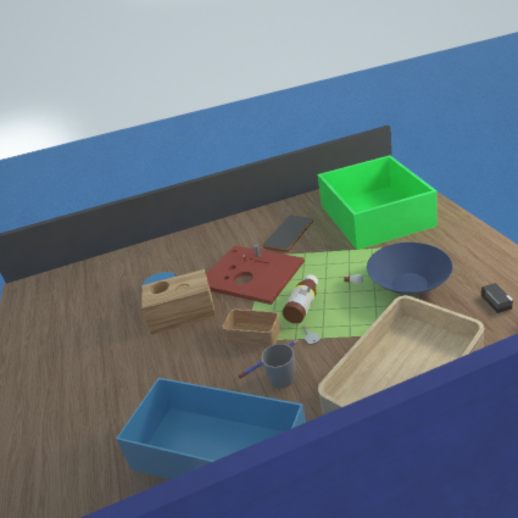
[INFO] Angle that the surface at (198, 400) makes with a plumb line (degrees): 0°
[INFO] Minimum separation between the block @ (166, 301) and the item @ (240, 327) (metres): 0.051 metres
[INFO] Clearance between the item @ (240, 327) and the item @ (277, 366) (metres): 0.058 metres
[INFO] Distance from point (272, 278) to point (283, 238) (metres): 0.170 metres
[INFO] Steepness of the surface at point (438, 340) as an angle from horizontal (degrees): 0°
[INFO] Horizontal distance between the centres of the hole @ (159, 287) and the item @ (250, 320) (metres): 0.215 metres
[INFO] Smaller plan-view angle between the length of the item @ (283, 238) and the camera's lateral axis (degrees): 60°
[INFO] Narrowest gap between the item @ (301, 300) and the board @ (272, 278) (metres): 0.044 metres
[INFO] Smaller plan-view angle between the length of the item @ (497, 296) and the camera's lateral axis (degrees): 79°
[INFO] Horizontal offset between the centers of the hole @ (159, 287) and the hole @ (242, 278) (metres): 0.178 metres
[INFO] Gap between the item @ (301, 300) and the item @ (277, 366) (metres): 0.112 metres
